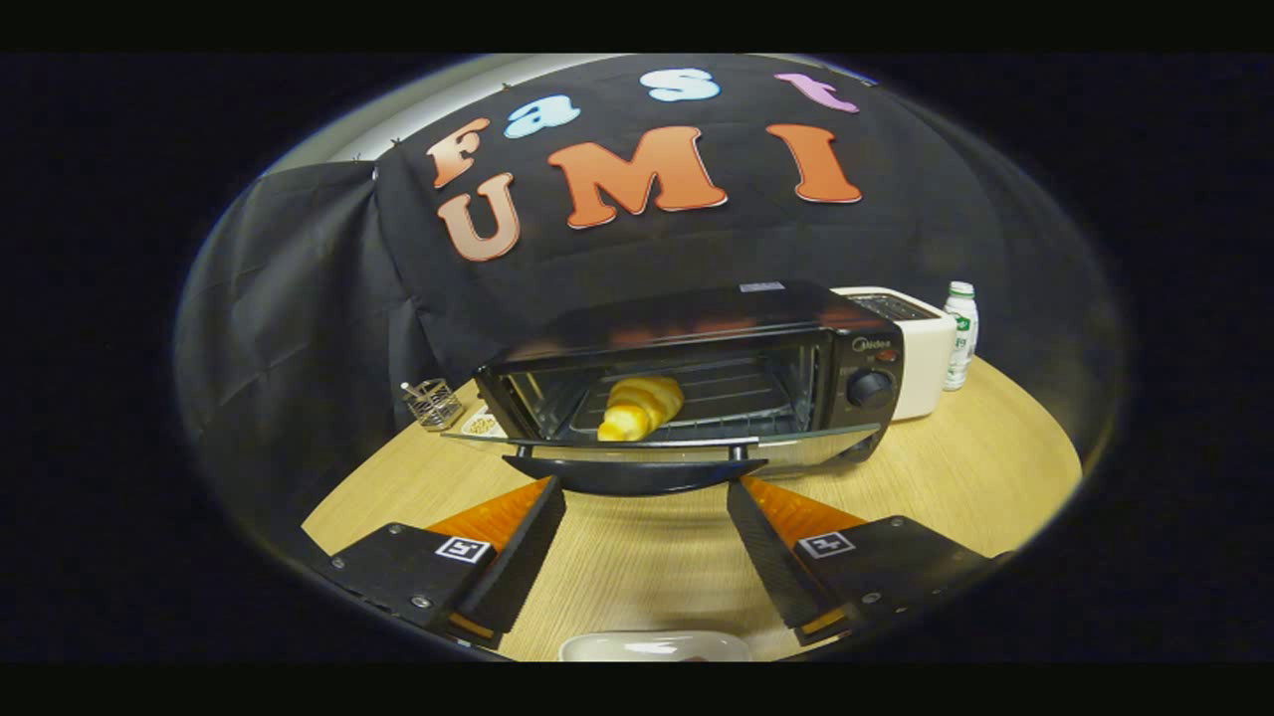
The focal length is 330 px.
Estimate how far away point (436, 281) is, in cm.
88.2
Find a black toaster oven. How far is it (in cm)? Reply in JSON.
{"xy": [846, 338], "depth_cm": 19.7}
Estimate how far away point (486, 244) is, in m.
0.778
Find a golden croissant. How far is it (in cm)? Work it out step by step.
Pixel: (640, 406)
Edge pixels: (606, 408), (681, 408)
Size in pixels = 681 - 606 = 75 px
True size ≈ 8.0 cm
Distance from the camera = focal length * true size / size in pixels = 330 * 8.0 / 75 = 35.2 cm
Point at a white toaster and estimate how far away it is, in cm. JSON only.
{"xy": [921, 348], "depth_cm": 26.3}
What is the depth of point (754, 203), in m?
0.595
